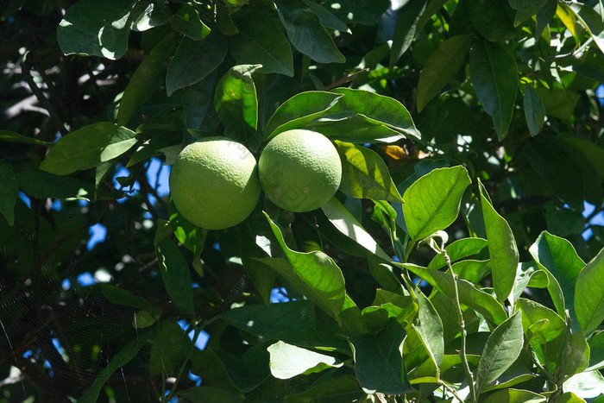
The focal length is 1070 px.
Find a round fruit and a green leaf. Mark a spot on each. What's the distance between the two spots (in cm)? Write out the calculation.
Round fruit: pixel (215, 183), depth ≈ 79.4 cm
Green leaf: pixel (500, 248), depth ≈ 82.4 cm
Offset in the image plane ≈ 22.3 cm
Depth offset = 82.4 - 79.4 = 3.0 cm
Distance = √(offset in the image plane² + depth offset²) = √(22.3² + 3.0²) = 22.5 cm
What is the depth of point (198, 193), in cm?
80.0
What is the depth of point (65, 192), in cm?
103.1
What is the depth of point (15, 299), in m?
1.092
